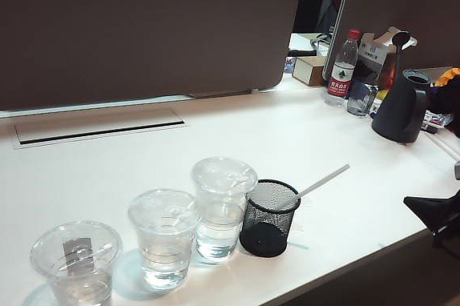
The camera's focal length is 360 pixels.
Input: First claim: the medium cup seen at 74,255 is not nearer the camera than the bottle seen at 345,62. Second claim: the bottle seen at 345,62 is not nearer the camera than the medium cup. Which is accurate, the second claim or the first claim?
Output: The second claim
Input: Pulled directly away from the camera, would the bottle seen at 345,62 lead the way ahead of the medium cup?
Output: Yes
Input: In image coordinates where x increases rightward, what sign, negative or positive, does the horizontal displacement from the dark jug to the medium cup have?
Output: Negative
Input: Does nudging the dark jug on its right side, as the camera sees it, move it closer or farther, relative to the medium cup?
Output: Closer
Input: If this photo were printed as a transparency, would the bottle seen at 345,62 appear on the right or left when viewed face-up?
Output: Right
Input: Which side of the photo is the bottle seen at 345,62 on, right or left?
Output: Right
